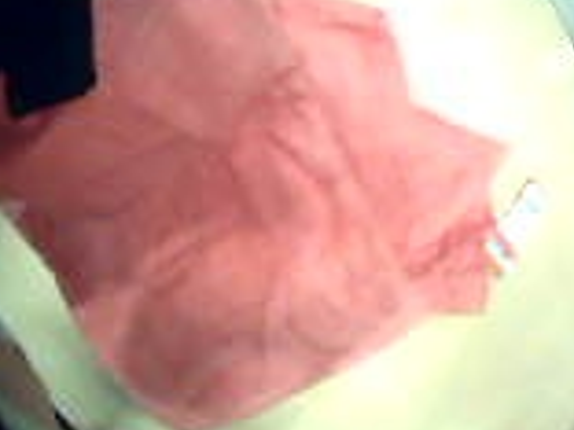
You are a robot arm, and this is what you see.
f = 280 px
Q: Find the depth of pixel (450, 9).
Options: 6.2 inches | 12.9 inches | 3.0 inches | 27.1 inches
A: 6.2 inches
Q: Find the depth of pixel (369, 5).
Options: 5.9 inches | 4.0 inches
A: 5.9 inches
Q: Find the depth of pixel (296, 237).
Options: 5.8 inches | 1.3 inches | 2.7 inches
A: 5.8 inches
Q: Find the depth of pixel (189, 174).
Options: 5.5 inches | 3.6 inches
A: 5.5 inches
Q: Find the depth of pixel (450, 115).
Options: 10.1 inches | 6.8 inches
A: 6.8 inches
Q: Find the depth of pixel (377, 64).
Options: 12.8 inches | 2.9 inches | 6.1 inches | 27.0 inches
A: 6.1 inches
Q: In this picture, how far from the camera is pixel (568, 156)?
Options: 6.7 inches | 3.9 inches
A: 6.7 inches
